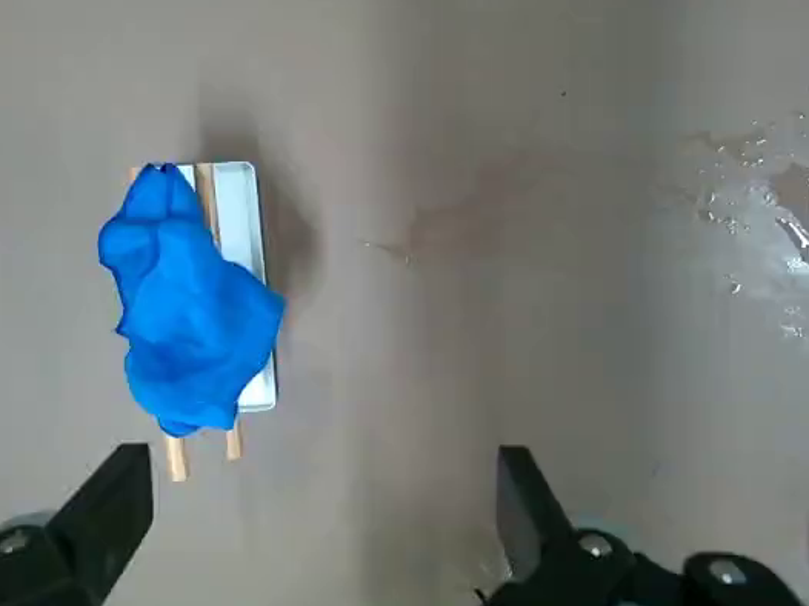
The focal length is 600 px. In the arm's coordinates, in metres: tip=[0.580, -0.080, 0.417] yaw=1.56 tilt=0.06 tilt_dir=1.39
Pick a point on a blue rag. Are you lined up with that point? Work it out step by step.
Blue rag: pixel (200, 322)
Going straight down, the gripper lands at: (332, 255)
Offset right in the picture: about -0.092 m
Offset up in the picture: about -0.026 m
Picture right, in the arm's axes = (cos(yaw), sin(yaw)) = (cos(1.56), sin(1.56)) = (0.011, 1.000)
Picture up, in the arm's axes = (-sin(yaw), cos(yaw)) = (-1.000, 0.011)
Move = offset right * picture right + offset up * picture up = -0.092 * (0.011, 1.000) + (-0.026) * (-1.000, 0.011) = (0.025, -0.092) m
New position = tip + move = (0.580, -0.080) + (0.025, -0.092) = (0.605, -0.172) m
Length of the move = sqrt(0.025^2 + (-0.092)^2) = 0.095 m
Lined up (within 0.02 m)? 0.095 >= 0.02, so no
